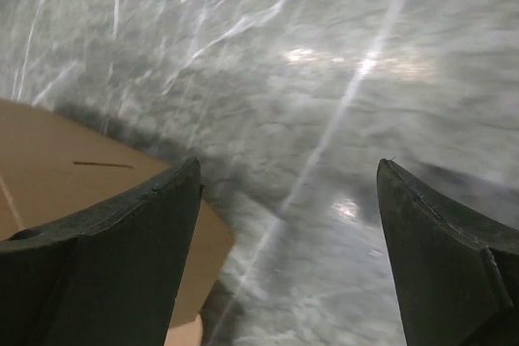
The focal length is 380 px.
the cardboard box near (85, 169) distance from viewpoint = 0.18 metres
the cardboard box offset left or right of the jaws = 0.10 metres left
